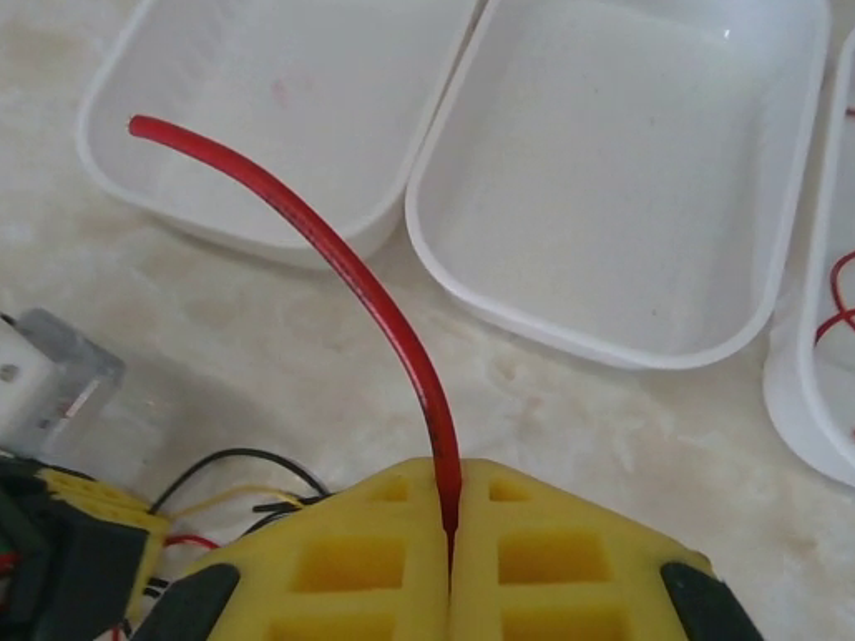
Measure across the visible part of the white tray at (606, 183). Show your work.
Real size: about 16.2 cm
Opposite edges: (452, 83), (799, 182)
Size in the image = sqrt((799 - 452)^2 + (182 - 83)^2) = 361 px
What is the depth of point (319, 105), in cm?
38.0
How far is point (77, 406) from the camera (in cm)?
22.2
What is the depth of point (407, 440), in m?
0.312
